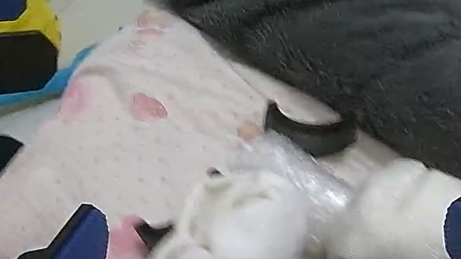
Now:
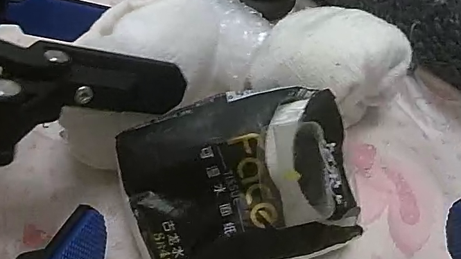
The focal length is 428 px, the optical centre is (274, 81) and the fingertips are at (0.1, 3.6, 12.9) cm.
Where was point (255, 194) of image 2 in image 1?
out of view
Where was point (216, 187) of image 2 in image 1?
out of view
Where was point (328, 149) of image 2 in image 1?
out of view
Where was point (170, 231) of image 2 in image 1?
out of view
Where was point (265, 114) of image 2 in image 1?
out of view
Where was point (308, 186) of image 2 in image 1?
out of view
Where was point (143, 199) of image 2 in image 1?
out of view
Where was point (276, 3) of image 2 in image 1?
[329, 136]
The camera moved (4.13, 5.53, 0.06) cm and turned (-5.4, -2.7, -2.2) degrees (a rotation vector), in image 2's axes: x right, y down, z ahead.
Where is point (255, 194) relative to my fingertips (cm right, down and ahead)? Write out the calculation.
Same point in image 1: out of view, so can't triangulate
Estimated depth: about 12.8 cm
Right of the camera = (x - centre x) * depth / focal length = (255 - 274) * 12.8 / 428 = -0.6 cm
Down from the camera = (y - centre y) * depth / focal length = (194 - 81) * 12.8 / 428 = 3.4 cm
From the fingertips = (right, down, depth) - fingertips = (-0.6, 3.4, 12.8) - (0.1, 3.6, 12.9) = (-0.7, -0.2, -0.1) cm
Would the fingertips close on that exact spot? yes
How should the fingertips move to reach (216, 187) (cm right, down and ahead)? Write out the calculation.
Same point in image 1: out of view, so can't triangulate
Estimated depth: about 12.9 cm
Right of the camera = (x - centre x) * depth / focal length = (216 - 274) * 12.9 / 428 = -1.7 cm
Down from the camera = (y - centre y) * depth / focal length = (187 - 81) * 12.9 / 428 = 3.2 cm
From the fingertips = (right, down, depth) - fingertips = (-1.7, 3.2, 12.9) - (0.1, 3.6, 12.9) = (-1.8, -0.4, 0.0) cm
Would the fingertips close on that exact spot? yes
